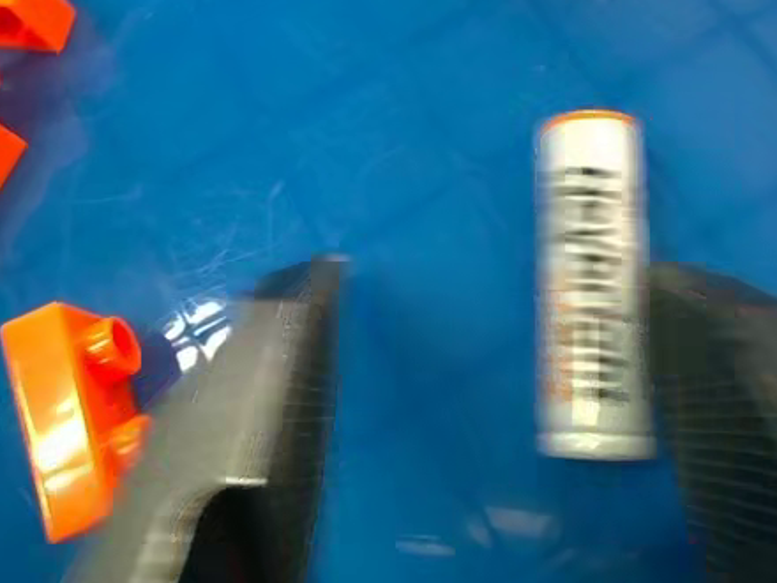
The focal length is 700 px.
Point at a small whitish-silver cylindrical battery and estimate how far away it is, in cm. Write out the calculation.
Position in the image: (594, 400)
Endpoints: (583, 111), (597, 457)
Size in pixels = sqrt((597 - 583)^2 + (457 - 111)^2) = 346 px
Actual size ≈ 5.1 cm
Depth = focal length * actual size / size in pixels = 700 * 5.1 / 346 = 10.3 cm
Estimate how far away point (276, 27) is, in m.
0.130
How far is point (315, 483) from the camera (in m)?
0.086
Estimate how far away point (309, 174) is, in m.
0.120
